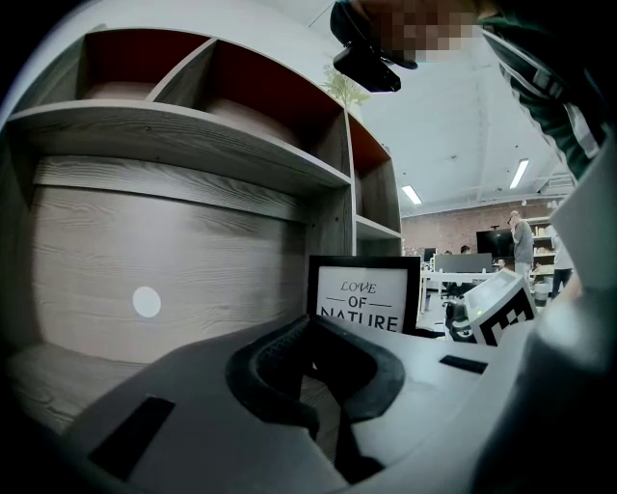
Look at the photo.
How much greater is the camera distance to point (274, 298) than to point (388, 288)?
0.121 metres
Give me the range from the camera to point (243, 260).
0.256 metres
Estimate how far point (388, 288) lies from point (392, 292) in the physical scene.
0.009 metres
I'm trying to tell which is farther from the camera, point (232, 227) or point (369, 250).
point (369, 250)
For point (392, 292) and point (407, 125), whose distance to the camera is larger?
point (407, 125)
